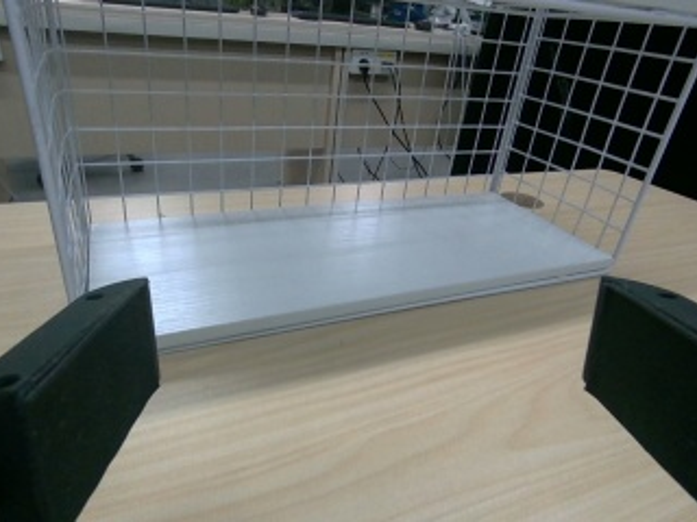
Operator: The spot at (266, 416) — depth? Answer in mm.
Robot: 226mm
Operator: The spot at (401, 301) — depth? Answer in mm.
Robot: 313mm
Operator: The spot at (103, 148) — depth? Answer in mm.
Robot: 1389mm
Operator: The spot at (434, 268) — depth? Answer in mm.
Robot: 364mm
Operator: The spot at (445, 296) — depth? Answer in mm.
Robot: 332mm
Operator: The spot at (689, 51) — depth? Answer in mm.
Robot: 1128mm
